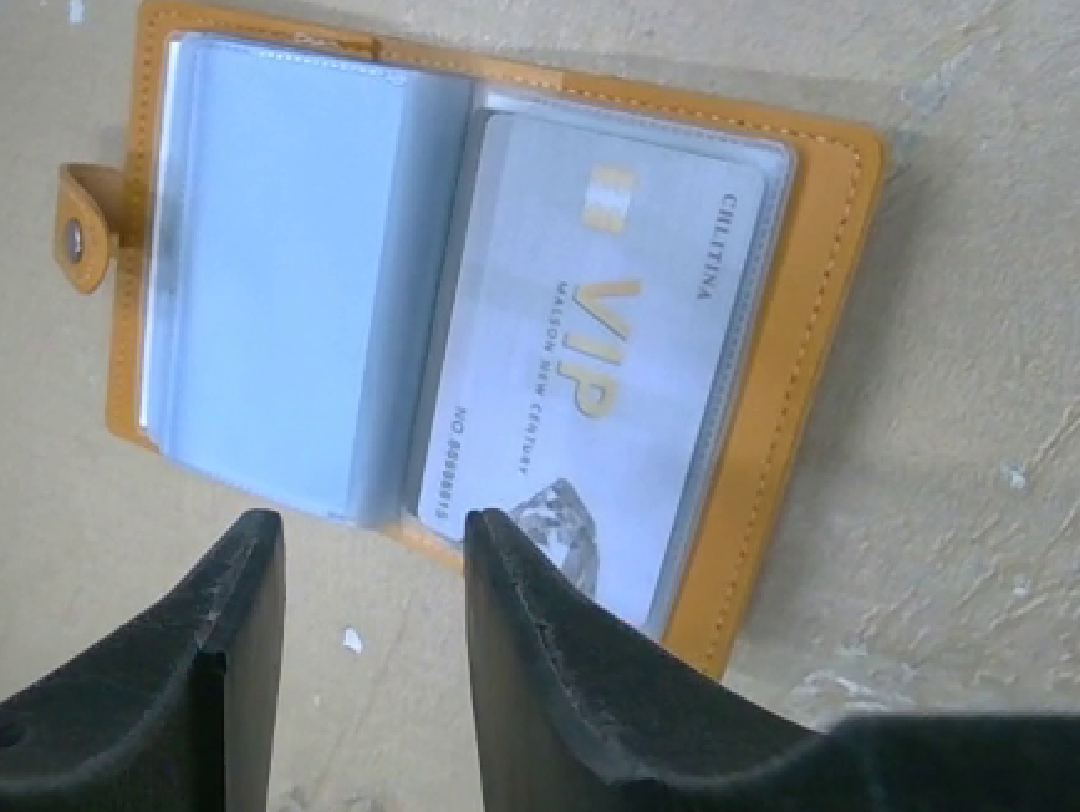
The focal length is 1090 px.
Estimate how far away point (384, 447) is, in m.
0.225
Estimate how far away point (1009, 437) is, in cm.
17.8
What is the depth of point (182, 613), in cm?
10.4
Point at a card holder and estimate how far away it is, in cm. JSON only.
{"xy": [484, 270], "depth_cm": 20.7}
